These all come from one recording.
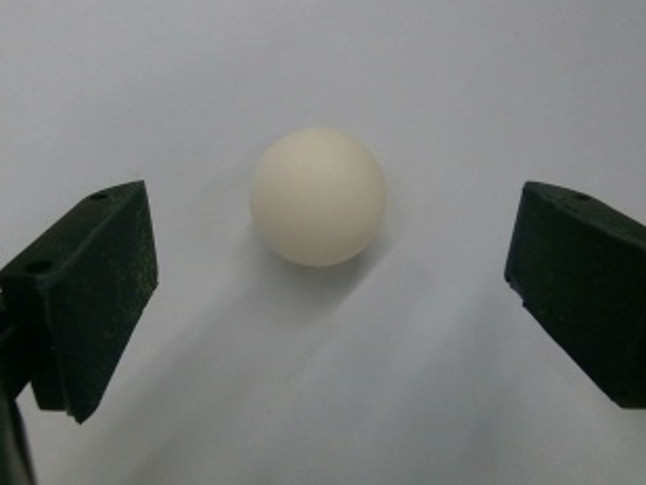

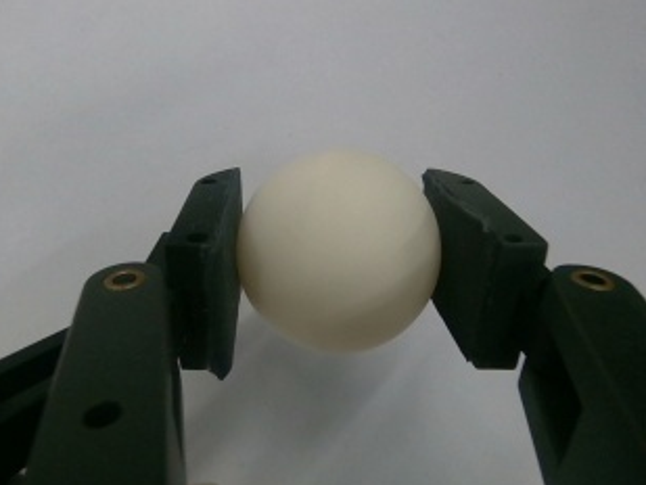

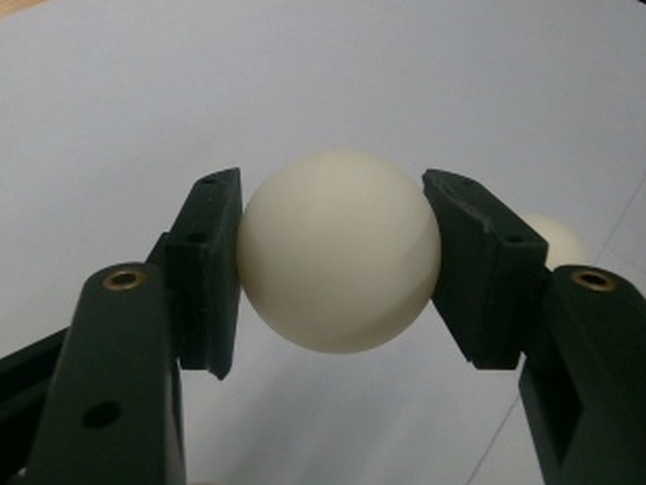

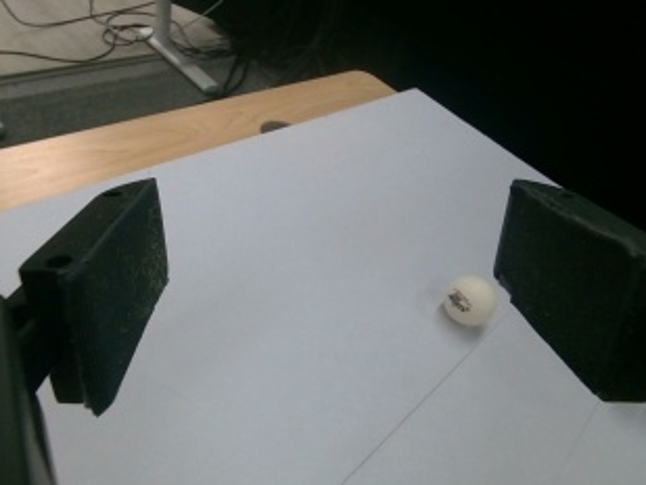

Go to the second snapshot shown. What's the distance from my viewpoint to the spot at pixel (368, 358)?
0.130 m.
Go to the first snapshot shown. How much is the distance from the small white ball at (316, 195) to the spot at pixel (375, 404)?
0.062 m.
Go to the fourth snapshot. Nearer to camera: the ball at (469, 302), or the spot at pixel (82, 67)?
The ball at (469, 302).
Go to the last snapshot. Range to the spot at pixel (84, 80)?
1.707 m.
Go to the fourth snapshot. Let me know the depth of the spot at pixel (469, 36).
1.300 m.
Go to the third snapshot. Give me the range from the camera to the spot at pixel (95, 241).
0.170 m.
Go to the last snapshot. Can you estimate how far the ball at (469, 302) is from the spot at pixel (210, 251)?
0.206 m.
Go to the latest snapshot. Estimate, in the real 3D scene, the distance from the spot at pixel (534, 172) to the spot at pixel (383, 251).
0.315 m.
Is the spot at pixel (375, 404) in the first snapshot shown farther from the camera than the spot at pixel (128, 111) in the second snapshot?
Nope.
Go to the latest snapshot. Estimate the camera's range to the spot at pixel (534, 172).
0.612 m.
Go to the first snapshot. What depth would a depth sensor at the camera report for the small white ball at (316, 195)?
0.129 m.
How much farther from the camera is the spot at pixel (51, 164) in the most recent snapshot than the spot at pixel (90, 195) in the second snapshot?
0.276 m.
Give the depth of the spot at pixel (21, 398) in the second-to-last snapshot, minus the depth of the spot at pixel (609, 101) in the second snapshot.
-0.145 m.
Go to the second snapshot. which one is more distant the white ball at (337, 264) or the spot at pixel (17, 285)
The spot at pixel (17, 285).
